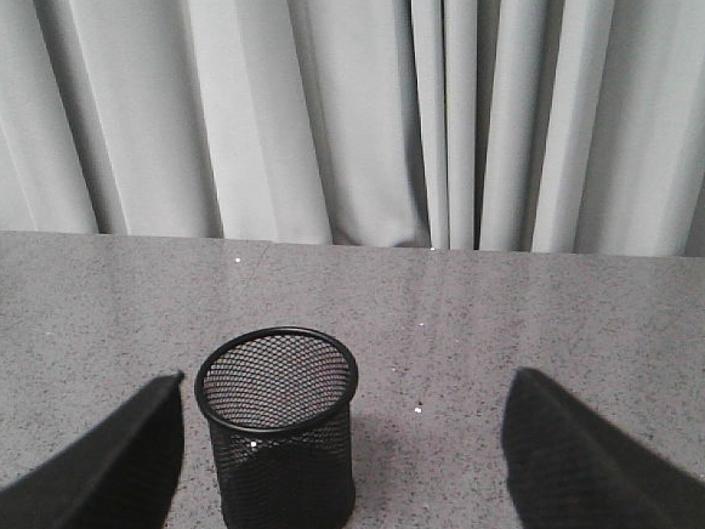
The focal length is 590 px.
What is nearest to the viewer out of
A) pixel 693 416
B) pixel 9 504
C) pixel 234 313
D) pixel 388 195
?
pixel 9 504

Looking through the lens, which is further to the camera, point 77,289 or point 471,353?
point 77,289

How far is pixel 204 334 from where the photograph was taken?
531 mm

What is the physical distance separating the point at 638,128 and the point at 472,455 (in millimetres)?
414

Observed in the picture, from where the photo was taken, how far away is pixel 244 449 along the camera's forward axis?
0.30 meters

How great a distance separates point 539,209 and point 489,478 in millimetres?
373

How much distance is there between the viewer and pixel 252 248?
26.72 inches

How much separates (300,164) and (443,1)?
0.22 m

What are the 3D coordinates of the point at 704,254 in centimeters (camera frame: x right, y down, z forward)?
(39.8, -1.2, 68.0)

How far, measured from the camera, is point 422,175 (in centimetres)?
68.4

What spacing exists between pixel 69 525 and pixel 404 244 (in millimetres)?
666

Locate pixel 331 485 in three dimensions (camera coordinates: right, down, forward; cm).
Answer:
(-1.2, 12.4, 33.7)

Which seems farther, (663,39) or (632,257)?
(632,257)

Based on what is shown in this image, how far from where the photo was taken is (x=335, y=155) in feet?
2.25

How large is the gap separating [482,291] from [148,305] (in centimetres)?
32.6

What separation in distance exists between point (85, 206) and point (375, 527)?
1.774 feet

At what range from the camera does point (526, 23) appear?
23.18 inches

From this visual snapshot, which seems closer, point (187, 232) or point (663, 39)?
point (663, 39)

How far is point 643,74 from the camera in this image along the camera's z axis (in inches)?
23.63

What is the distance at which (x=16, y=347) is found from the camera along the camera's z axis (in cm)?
51.8

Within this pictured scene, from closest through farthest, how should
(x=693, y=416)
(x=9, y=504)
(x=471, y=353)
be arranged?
(x=9, y=504) → (x=693, y=416) → (x=471, y=353)

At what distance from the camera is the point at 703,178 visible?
25.44 inches

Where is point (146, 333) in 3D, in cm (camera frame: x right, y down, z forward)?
(-18.4, 6.1, 53.4)
